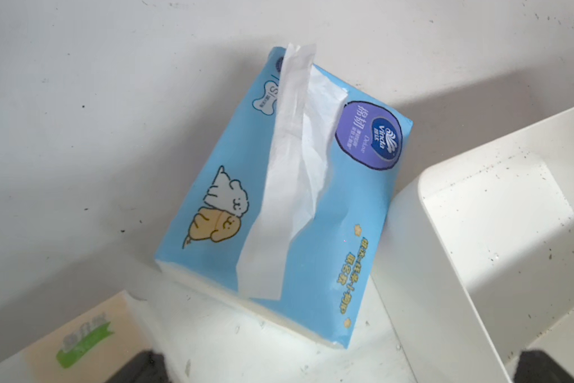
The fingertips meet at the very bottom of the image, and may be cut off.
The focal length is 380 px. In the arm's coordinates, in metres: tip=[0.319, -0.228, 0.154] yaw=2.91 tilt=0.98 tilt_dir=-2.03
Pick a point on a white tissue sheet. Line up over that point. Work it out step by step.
White tissue sheet: pixel (287, 172)
Where the gripper would land: (263, 363)
Offset right in the picture ~ -0.010 m (measured parallel to the ground, though from here the point appears right of the landing spot)
Offset up in the picture ~ 0.069 m
Picture right, in the arm's axes = (cos(yaw), sin(yaw)) = (cos(2.91), sin(2.91)) = (-0.973, 0.230)
Picture up, in the arm's axes = (-sin(yaw), cos(yaw)) = (-0.230, -0.973)
Move = offset right * picture right + offset up * picture up = -0.010 * (-0.973, 0.230) + 0.069 * (-0.230, -0.973) = (-0.006, -0.069) m
New position = tip + move = (0.319, -0.228) + (-0.006, -0.069) = (0.313, -0.297) m
Length of the move = sqrt((-0.006)**2 + (-0.069)**2) = 0.069 m
Lined up already (within 0.02 m)? 0.069 >= 0.02, so no
